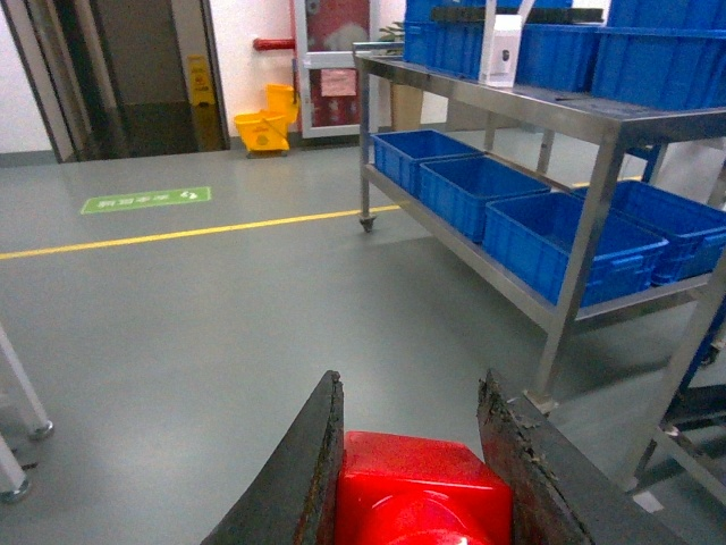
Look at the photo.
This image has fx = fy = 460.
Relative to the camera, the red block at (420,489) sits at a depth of 0.08 m.
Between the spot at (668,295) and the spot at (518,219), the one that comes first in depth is the spot at (668,295).
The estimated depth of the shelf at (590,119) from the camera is 0.97 m.
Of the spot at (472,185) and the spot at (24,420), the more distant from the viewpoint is the spot at (472,185).
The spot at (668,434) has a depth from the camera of 1.02 m.
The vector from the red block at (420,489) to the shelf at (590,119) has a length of 1.08 m.
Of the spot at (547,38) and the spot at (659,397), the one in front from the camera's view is the spot at (659,397).
